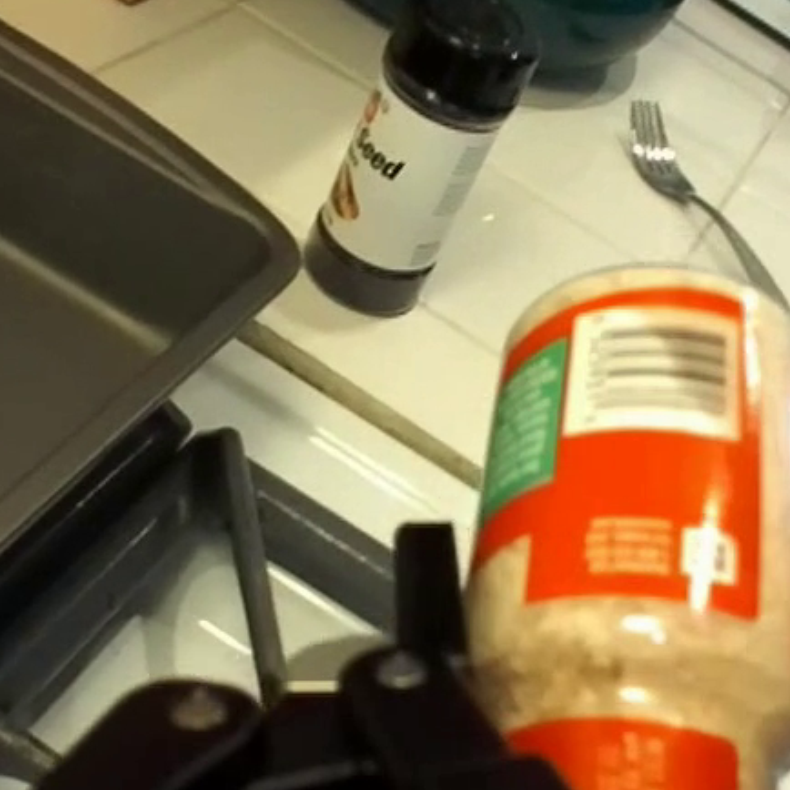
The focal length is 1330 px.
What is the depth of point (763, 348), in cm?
16.4
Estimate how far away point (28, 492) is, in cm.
27.2
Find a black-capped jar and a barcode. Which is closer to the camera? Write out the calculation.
Black-capped jar: at (459, 55), depth ≈ 39.9 cm
Barcode: at (652, 377), depth ≈ 15.7 cm
Comparison: 15.7 < 39.9
Closer to the camera: barcode
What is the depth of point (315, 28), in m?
0.60
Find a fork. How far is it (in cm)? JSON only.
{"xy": [652, 150], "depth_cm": 61.8}
